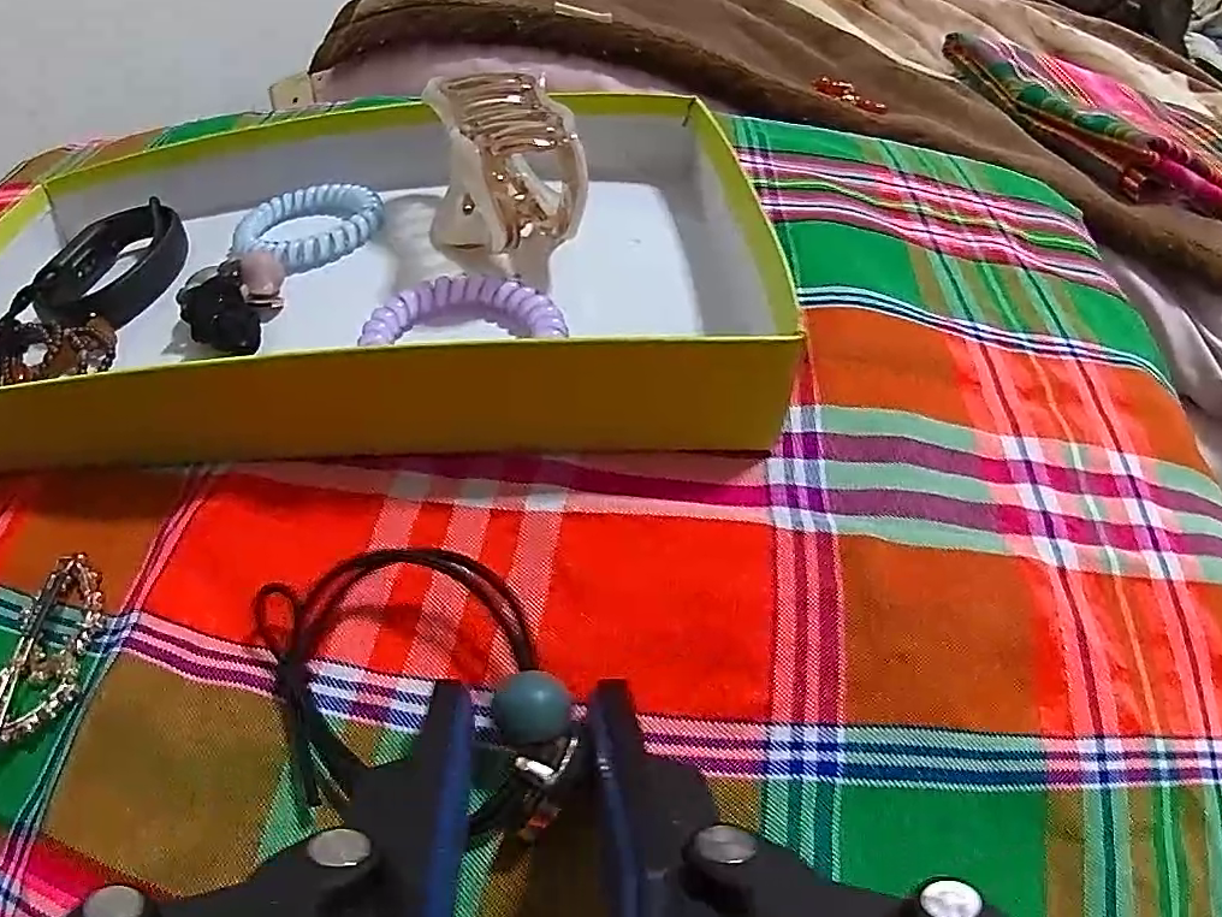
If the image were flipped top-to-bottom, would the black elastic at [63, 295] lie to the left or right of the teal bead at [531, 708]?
left
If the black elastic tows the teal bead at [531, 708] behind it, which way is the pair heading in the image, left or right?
left
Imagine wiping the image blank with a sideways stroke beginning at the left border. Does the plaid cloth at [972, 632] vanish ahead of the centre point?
no
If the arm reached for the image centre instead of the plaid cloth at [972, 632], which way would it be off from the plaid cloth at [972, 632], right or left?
left
